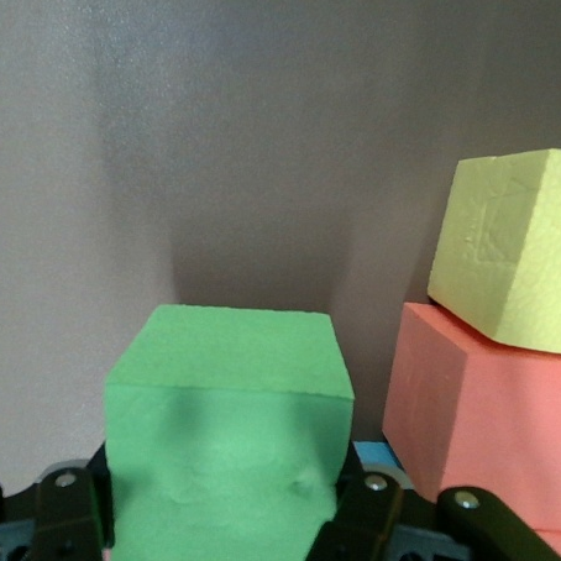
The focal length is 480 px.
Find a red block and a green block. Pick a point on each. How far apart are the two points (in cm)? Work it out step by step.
Red block: at (522, 424), depth ≈ 15.5 cm
Green block: at (230, 400), depth ≈ 11.2 cm
Offset across the image ≈ 9.4 cm
Depth offset = 15.5 − 11.2 = 4.3 cm
Straight-line distance = √(offset across the image² + depth offset²) = √(9.4² + 4.3²) = 10.3 cm
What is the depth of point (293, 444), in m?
0.115
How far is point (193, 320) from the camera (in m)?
0.150
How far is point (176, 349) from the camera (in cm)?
13.0
